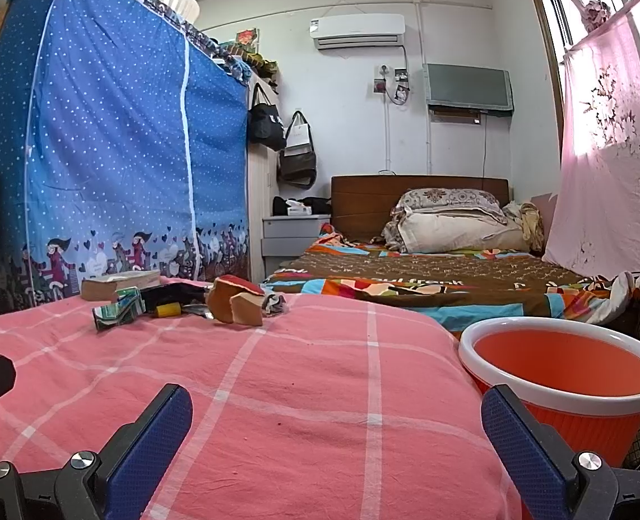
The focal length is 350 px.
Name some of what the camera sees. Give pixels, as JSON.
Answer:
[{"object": "pink curtain", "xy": [634, 164]}, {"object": "bed", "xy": [426, 270]}]

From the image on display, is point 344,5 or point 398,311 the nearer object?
point 398,311

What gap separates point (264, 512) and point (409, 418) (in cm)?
11.5

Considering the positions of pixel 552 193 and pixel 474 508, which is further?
pixel 552 193

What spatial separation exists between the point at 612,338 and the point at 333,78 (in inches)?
112.87

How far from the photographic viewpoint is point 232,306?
332 millimetres

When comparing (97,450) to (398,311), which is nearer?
(97,450)

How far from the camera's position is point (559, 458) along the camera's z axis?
2.30 inches

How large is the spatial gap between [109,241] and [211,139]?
32.76 inches

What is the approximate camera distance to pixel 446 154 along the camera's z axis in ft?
8.396

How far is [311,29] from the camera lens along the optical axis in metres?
2.490

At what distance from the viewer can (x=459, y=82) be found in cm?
236.6

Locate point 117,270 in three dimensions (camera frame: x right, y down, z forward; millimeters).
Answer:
(-655, 24, 983)

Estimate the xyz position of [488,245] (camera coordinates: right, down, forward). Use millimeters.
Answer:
(1041, -106, 1956)

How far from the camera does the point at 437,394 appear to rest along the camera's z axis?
23.8 centimetres

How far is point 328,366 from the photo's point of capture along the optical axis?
0.870ft

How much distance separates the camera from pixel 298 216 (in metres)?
2.413

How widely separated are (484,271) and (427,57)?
212.3 cm
